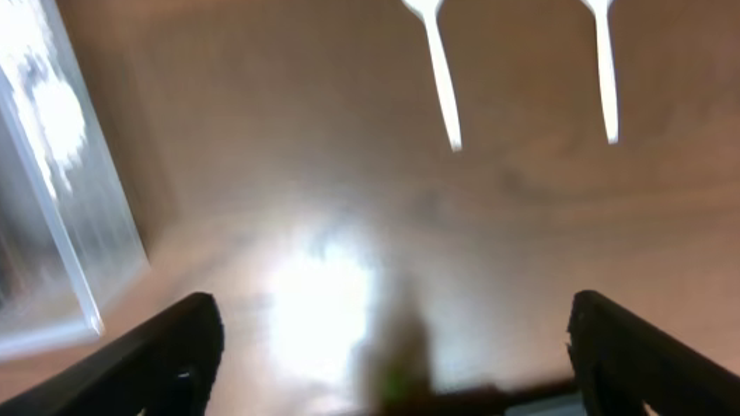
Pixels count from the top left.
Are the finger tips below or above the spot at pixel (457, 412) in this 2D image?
above

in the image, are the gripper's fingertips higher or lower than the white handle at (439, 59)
lower

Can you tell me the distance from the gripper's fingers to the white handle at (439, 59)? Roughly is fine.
0.29 m

